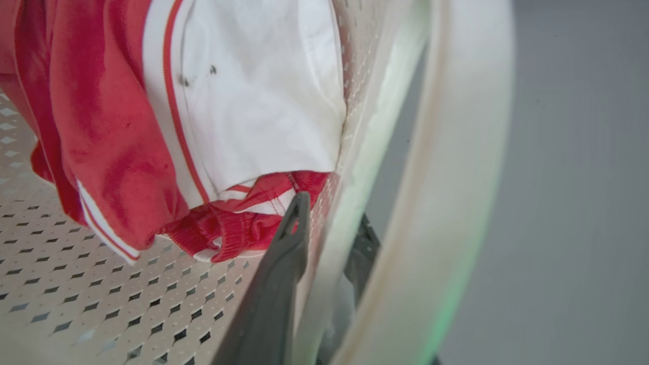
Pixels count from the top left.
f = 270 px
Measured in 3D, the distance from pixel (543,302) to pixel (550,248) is 5.1 centimeters.
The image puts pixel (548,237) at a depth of 23.1 centimeters.
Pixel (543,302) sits 24.1 centimeters from the camera.
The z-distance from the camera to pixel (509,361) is 24.0 centimeters.
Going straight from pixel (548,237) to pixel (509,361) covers 11.8 centimeters.
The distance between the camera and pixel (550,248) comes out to 23.2 centimeters.
